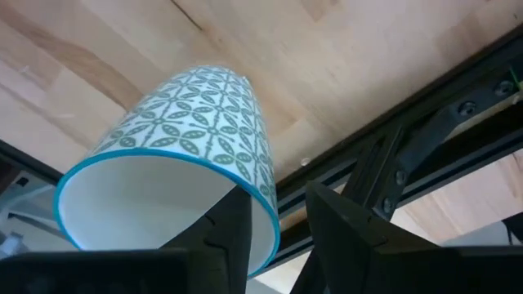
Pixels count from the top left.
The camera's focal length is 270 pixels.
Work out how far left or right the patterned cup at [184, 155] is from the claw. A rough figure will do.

The horizontal offset in the image from the tool tip to the patterned cup at [184, 155] is 3 centimeters left.

